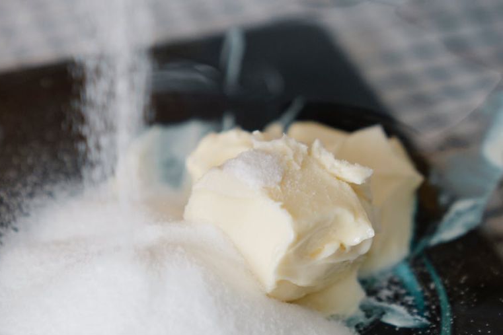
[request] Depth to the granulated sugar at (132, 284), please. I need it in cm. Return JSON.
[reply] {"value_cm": 31.3}
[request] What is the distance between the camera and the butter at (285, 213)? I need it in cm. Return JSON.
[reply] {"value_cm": 31.3}
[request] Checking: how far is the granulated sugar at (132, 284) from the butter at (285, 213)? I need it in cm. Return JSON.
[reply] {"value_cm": 5.1}
